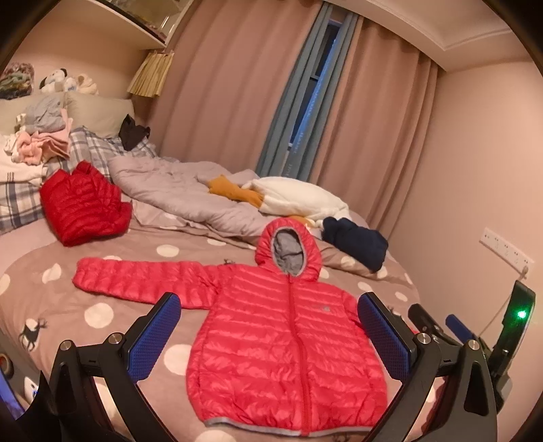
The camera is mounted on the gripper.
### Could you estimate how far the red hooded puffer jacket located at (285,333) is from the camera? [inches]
15.6

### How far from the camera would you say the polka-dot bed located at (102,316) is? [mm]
289

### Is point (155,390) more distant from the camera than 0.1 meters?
Yes

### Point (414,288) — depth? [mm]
824

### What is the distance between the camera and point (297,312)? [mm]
493

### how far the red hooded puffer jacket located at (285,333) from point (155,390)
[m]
0.276

